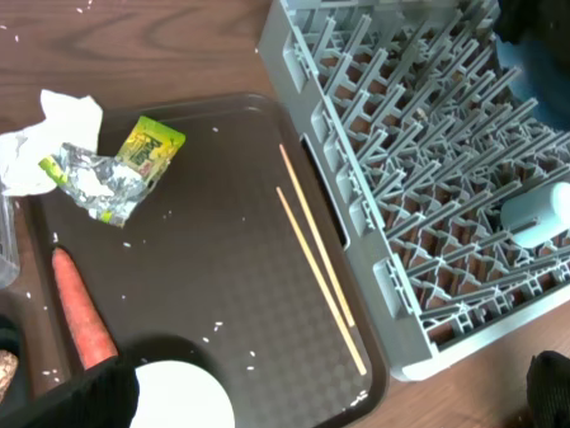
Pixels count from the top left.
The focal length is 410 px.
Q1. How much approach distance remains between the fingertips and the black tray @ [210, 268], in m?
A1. 0.313 meters or so.

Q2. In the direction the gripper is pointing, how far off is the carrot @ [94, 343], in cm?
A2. About 21.4 centimeters, forward only.

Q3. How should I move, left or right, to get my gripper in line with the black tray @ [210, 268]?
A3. Hmm, left.

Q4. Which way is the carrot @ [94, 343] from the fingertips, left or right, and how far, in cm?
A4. From here, 21.5 centimeters to the left.

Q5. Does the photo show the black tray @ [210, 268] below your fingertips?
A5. No.

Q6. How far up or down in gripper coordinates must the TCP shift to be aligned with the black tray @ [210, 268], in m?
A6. You'd move 0.163 meters down.

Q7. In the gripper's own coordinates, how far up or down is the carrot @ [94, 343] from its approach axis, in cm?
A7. It's 18.2 centimeters down.

